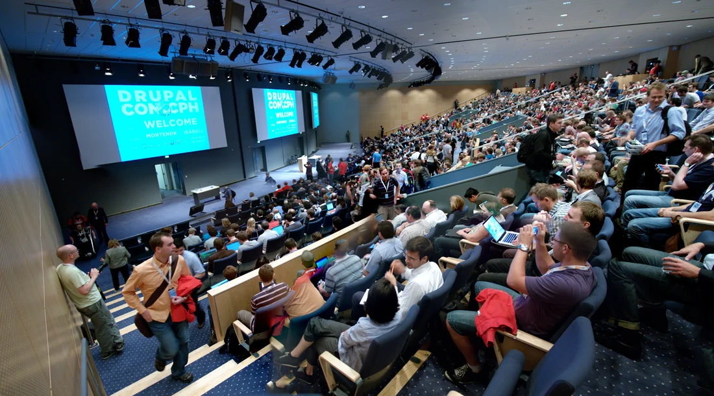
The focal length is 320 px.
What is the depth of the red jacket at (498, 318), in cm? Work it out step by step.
Edge pixels: (489, 288), (489, 346)
True size ≈ 37.3 cm
Size in pixels = 346 - 288 = 58 px
Distance = focal length × true size / size in pixels = 320 × 37.3 / 58 = 205.8 cm
